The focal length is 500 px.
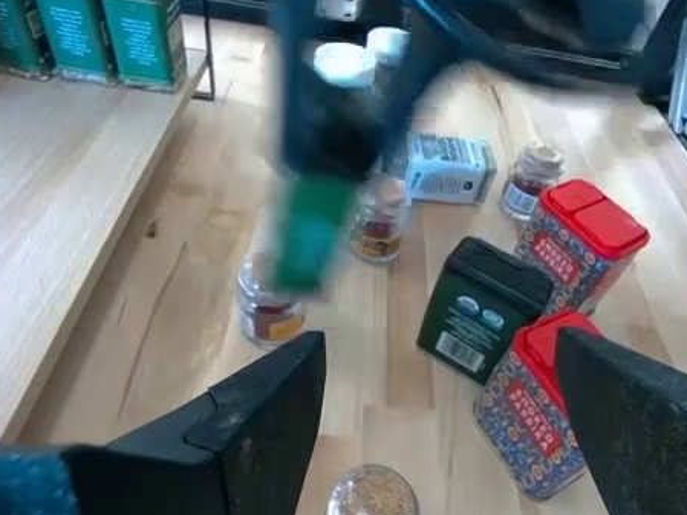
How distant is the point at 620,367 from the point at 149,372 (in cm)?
27.2

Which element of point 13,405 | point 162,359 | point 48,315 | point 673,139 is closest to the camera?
point 13,405

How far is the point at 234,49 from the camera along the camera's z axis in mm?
570

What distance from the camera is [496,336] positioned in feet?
0.897

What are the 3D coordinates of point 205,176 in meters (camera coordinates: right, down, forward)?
(-0.111, -0.066, 0.417)

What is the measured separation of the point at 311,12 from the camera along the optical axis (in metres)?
0.157

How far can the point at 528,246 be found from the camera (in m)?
0.342

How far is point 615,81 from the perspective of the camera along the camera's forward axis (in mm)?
635

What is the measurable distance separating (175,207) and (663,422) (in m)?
0.372

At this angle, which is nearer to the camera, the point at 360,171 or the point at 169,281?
the point at 360,171

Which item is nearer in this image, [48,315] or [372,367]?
[48,315]

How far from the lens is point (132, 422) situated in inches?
10.79

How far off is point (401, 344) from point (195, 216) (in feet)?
0.604

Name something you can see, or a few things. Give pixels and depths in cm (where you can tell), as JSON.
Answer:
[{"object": "white boxy container", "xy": [450, 167], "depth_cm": 39.5}, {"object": "clear jar", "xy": [367, 502]}]

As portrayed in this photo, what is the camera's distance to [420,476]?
0.266 meters

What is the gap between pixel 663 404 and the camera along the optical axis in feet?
0.214

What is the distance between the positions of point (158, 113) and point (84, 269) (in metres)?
0.158

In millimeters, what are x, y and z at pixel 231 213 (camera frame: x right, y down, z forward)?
(-85, -34, 392)
